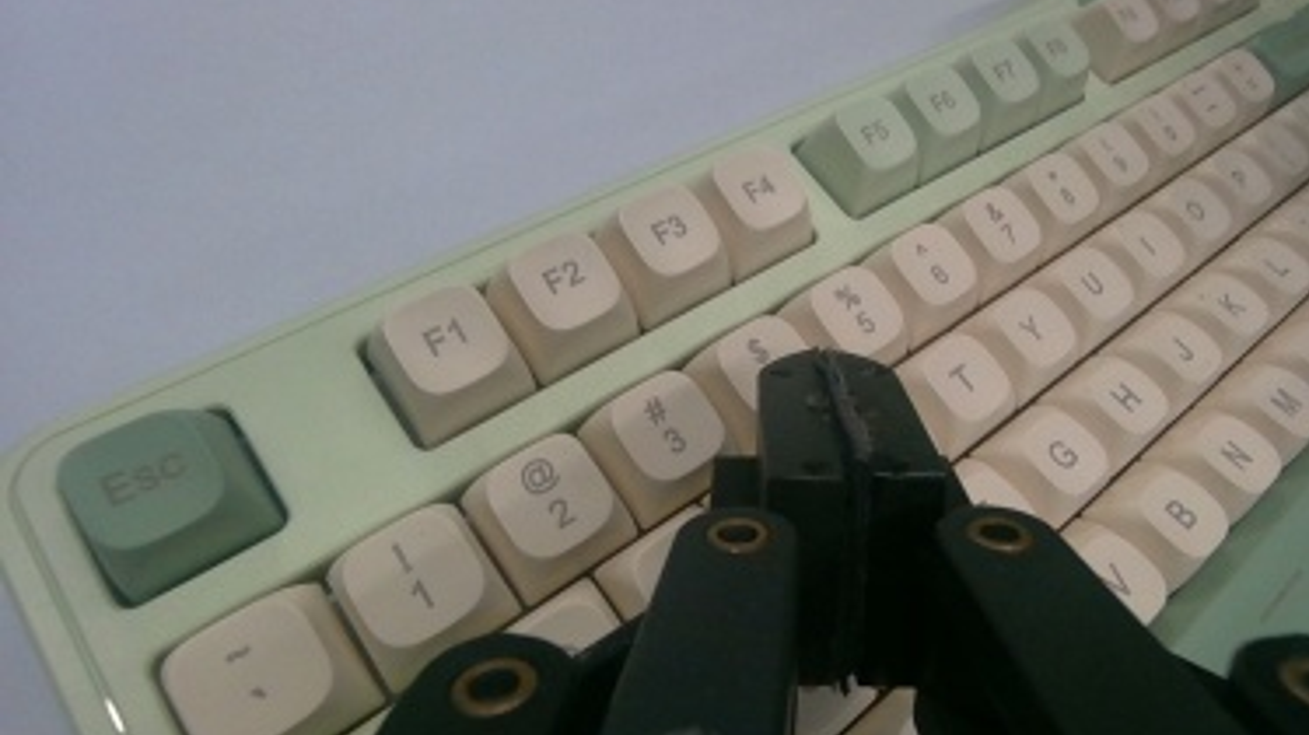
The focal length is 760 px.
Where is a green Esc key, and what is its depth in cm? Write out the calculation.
Pixel: (162, 495)
Endpoints: (130, 426), (207, 567)
Span in pixels = √((207 - 130)² + (567 - 426)²) = 161 px
True span ≈ 1.9 cm
Distance from the camera = focal length × true span / span in pixels = 760 × 1.9 / 161 = 9.0 cm
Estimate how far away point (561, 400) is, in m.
0.112
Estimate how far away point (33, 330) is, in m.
0.134
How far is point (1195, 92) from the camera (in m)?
0.171
